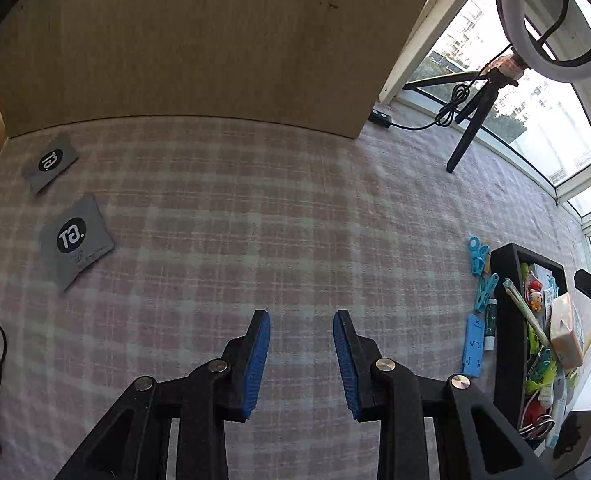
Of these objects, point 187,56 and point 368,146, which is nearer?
point 187,56

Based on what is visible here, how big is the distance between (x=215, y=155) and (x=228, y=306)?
14.5 centimetres

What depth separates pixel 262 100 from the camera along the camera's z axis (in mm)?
238

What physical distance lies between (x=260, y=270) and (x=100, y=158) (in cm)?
21.0

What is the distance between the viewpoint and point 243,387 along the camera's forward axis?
0.065 metres

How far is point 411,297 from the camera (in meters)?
0.229

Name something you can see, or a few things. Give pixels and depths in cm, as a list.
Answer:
- wooden panel [192, 47]: 17.3 cm

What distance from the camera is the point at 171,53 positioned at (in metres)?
0.174

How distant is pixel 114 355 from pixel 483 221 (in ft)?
1.588

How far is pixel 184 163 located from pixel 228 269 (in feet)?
0.373

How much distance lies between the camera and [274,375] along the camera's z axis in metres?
0.173

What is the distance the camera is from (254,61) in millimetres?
199

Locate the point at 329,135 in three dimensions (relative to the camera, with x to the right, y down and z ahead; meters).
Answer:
(0.040, -0.124, 0.280)

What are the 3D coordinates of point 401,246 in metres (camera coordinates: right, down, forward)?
(0.111, 0.007, 0.247)

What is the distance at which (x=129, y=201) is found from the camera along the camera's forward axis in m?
0.191

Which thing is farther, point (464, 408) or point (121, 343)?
point (121, 343)

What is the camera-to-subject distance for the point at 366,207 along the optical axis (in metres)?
0.252
